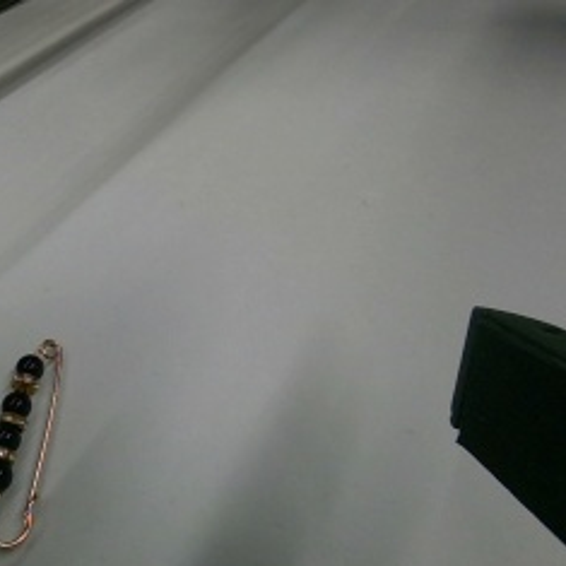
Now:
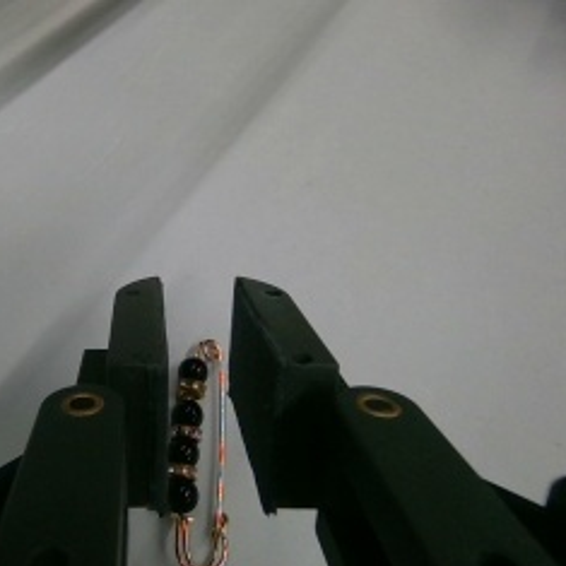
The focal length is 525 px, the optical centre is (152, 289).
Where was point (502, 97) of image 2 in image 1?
[393, 120]
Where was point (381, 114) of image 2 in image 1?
[265, 142]
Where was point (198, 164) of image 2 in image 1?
[76, 195]
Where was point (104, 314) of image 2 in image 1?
out of view
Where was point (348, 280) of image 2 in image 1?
[205, 287]
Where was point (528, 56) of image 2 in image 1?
[426, 84]
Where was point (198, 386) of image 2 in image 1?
[32, 380]
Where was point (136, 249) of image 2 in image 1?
[2, 268]
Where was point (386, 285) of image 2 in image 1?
[244, 290]
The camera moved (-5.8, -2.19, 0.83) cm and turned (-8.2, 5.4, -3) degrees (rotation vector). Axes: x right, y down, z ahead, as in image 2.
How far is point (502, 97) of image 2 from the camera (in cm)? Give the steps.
Same point in image 1: (393, 120)
Lens distortion: small
With the camera's turn undone = (393, 120) rotated by (8.2, -5.4, 3) degrees = (357, 53)
Parallax in x = 357 − 502 = -145 px
Pixels from centre = 357 − 152 = 205 px
Depth = (focal length × move right − pixels from centre × move ahead) / parallax = (525 × (-5.8) − 205 × 0.83) / (-145) = (-3045 − 170.15) / (-145) = -3215.15 / (-145) = 22.2 cm
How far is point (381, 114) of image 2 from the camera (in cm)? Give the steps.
Same point in image 1: (265, 142)
Lens distortion: small
With the camera's turn undone = (265, 142) rotated by (8.2, -5.4, 3) degrees = (228, 65)
Parallax in x = 228 − 381 = -153 px
Pixels from centre = 228 − 152 = 76 px
Depth = (focal length × move right − pixels from centre × move ahead) / parallax = (525 × (-5.8) − 76 × 0.83) / (-153) = (-3045 − 63.08) / (-153) = -3108.08 / (-153) = 20.3 cm
